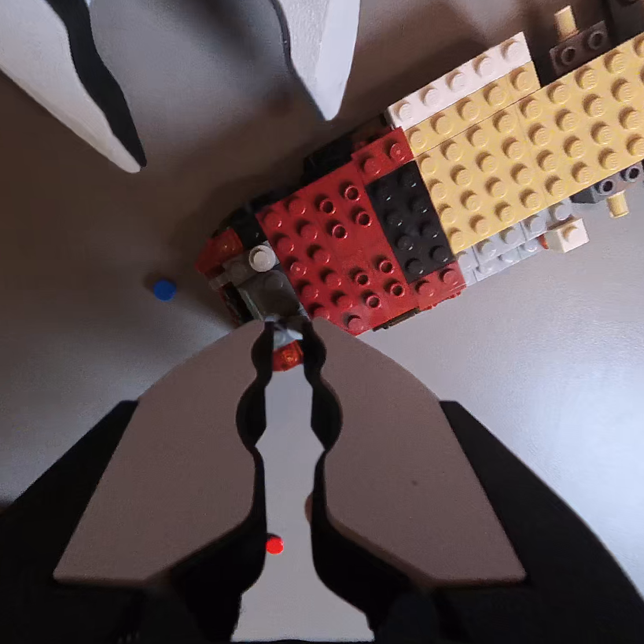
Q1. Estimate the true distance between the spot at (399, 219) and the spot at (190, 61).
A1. Roughly 8.4 centimeters.

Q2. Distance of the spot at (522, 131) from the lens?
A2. Roughly 14.6 centimeters.

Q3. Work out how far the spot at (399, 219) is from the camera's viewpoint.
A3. Roughly 14.3 centimeters.

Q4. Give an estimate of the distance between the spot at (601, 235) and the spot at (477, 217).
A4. Roughly 5.5 centimeters.

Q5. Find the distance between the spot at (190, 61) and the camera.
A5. Roughly 15.3 centimeters.

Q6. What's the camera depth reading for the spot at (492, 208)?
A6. Roughly 15.1 centimeters.

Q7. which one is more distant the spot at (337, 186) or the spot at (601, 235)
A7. The spot at (601, 235).

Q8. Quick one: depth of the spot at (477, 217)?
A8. Roughly 15.1 centimeters.

